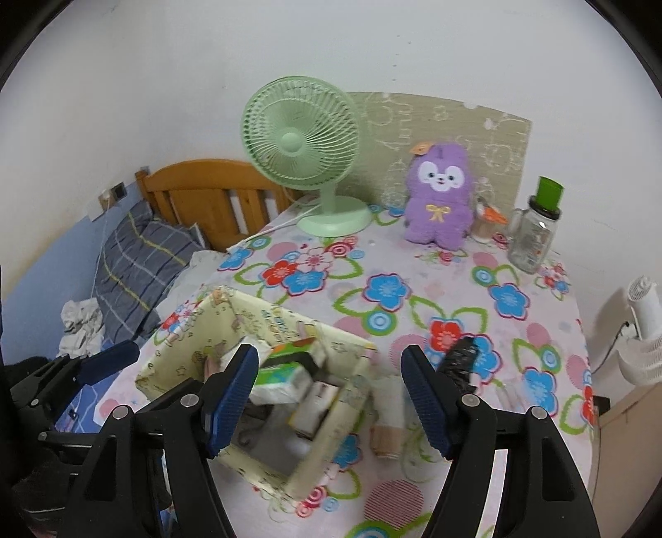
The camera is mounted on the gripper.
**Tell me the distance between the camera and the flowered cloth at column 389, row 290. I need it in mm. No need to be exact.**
399 millimeters

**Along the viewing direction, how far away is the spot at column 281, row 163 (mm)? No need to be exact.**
399 millimeters

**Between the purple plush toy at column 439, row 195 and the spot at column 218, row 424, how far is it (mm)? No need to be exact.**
483 millimeters

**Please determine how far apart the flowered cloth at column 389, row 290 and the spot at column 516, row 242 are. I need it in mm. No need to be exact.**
286 millimeters

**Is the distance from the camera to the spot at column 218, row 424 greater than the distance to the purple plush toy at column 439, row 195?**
No

